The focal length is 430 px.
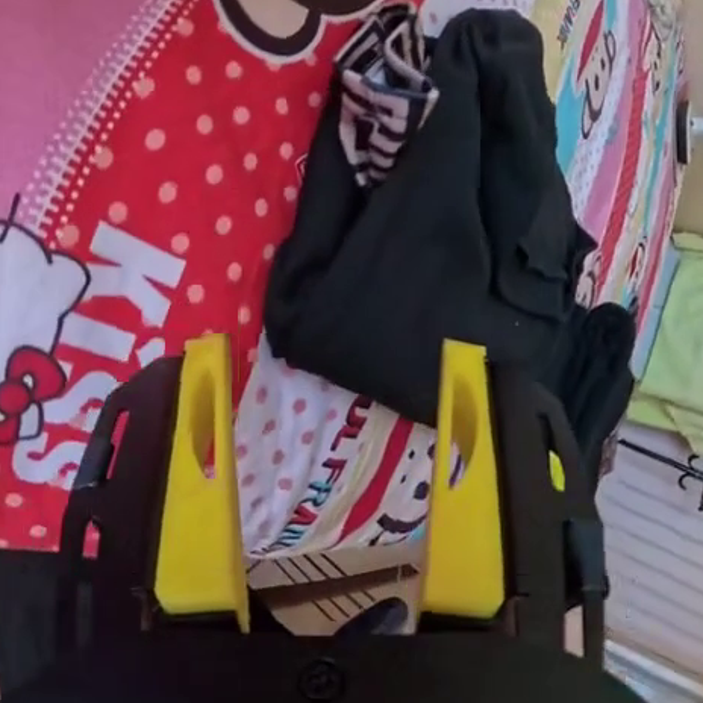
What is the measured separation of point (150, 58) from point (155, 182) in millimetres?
46

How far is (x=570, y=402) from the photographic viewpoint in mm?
486

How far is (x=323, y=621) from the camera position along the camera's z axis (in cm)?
121.6

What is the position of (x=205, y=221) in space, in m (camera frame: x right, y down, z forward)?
(-0.055, -0.049, 0.152)

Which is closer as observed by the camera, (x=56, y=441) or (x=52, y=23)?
(x=52, y=23)

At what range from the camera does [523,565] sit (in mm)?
66

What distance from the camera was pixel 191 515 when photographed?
7.2 centimetres

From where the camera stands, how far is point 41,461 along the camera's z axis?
131 mm

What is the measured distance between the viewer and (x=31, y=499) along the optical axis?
132 mm

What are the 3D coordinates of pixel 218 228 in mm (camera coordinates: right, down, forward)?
(-51, -48, 156)

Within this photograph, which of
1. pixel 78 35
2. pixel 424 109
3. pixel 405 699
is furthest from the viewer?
pixel 424 109

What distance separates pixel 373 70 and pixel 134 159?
0.369 feet

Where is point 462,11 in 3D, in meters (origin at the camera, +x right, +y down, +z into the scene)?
(0.073, -0.218, 0.219)

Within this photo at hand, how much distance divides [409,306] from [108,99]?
173mm

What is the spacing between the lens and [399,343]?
23.4 centimetres

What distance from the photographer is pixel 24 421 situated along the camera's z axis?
0.398 feet

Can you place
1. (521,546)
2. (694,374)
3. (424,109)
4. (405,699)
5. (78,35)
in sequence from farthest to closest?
1. (694,374)
2. (424,109)
3. (78,35)
4. (521,546)
5. (405,699)

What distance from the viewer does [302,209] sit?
0.181 metres

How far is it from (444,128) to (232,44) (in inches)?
4.31

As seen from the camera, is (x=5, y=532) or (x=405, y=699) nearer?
(x=405, y=699)

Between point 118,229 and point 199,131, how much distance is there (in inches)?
1.87

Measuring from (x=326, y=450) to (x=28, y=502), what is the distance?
15.5 centimetres
